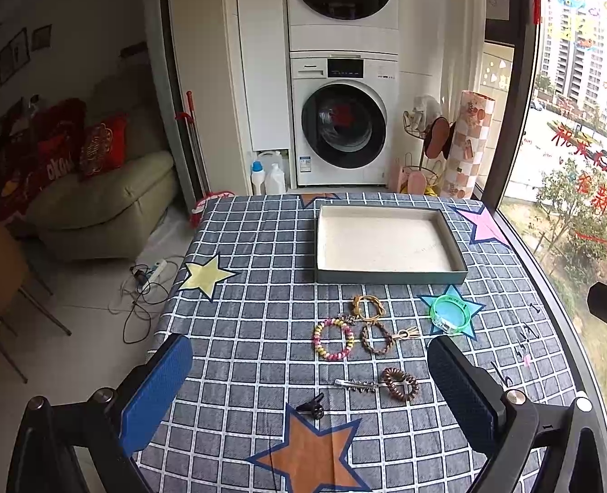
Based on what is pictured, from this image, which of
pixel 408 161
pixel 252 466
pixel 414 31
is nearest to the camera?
pixel 252 466

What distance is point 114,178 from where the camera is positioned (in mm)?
1082

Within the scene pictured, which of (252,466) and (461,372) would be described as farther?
(252,466)

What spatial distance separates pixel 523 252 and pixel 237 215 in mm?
1290

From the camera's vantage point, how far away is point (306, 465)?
0.277 metres

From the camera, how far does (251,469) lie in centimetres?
27.3

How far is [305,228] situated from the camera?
0.635 meters

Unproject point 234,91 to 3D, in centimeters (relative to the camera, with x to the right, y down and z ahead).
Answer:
(-32.3, -72.2, 114.1)

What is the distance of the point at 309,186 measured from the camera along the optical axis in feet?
5.965

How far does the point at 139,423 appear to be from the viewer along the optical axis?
0.215 ft

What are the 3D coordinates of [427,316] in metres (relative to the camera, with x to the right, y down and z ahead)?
(0.214, 0.120, 0.441)

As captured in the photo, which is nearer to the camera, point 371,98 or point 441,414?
point 441,414

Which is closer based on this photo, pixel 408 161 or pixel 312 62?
pixel 312 62

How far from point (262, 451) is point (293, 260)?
35.9 cm

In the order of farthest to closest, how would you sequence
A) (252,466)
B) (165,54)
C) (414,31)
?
1. (414,31)
2. (165,54)
3. (252,466)

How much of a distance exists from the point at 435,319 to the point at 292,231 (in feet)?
1.171

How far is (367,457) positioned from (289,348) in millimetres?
204

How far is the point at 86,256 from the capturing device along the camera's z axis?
3.983ft

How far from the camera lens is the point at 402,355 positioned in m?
0.390

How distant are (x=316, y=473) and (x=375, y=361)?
0.615 feet

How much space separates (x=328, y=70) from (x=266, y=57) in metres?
0.344

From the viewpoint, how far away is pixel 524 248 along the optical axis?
1.065 m

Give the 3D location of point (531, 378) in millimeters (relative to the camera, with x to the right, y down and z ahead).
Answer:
(385, 219, 317)
